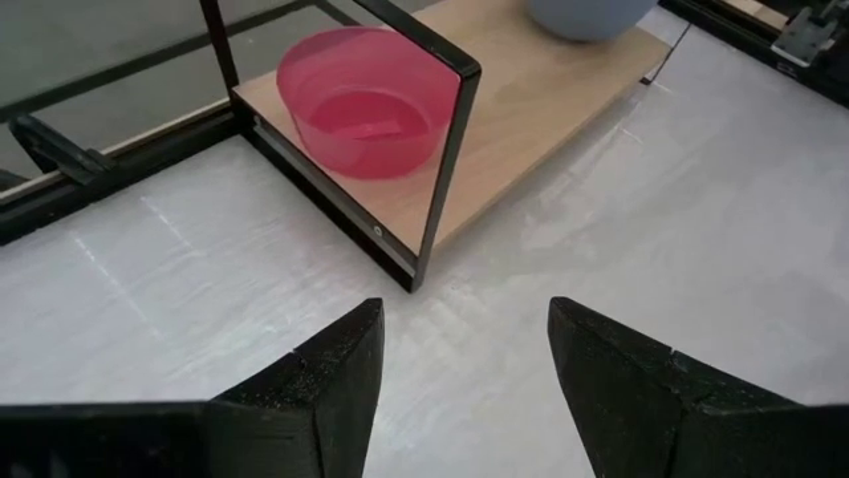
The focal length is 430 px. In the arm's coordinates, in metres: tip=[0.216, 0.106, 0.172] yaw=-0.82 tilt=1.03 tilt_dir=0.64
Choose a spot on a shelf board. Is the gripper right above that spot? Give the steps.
Shelf board: pixel (552, 81)
Where the gripper would land: (392, 460)
Offset right in the picture ~ 0.122 m
Offset up in the picture ~ 0.304 m
Picture right, in the arm's axes = (cos(yaw), sin(yaw)) = (cos(-0.82), sin(-0.82)) = (0.682, -0.731)
Picture up, in the arm's axes = (-sin(yaw), cos(yaw)) = (0.731, 0.682)
Move = offset right * picture right + offset up * picture up = 0.122 * (0.682, -0.731) + 0.304 * (0.731, 0.682) = (0.305, 0.118) m
New position = tip + move = (0.216, 0.106) + (0.305, 0.118) = (0.521, 0.224) m
Length of the move = sqrt(0.305**2 + 0.118**2) = 0.327 m
Lined up (within 0.02 m)? 0.327 >= 0.02, so no
